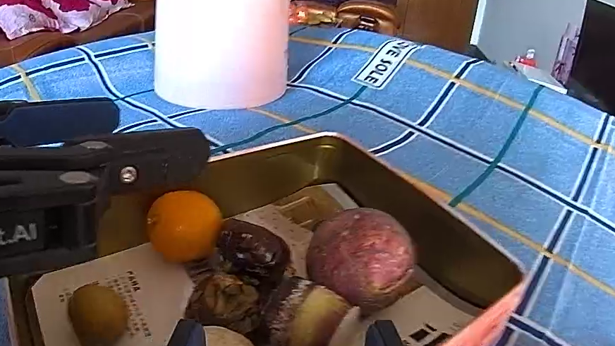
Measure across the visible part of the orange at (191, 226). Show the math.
Physical size ~ 3.8 cm
Edge pixels: (147, 226), (220, 226)
Size in pixels = 220 - 147 = 73 px
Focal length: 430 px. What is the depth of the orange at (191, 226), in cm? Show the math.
Distance = focal length * physical size / size in pixels = 430 * 3.8 / 73 = 22.4 cm
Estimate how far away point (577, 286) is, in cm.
22.7
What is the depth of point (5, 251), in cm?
7.5
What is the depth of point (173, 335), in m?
0.106
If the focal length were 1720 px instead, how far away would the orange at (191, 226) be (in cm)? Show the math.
Distance = focal length * physical size / size in pixels = 1720 * 3.8 / 73 = 89.5 cm
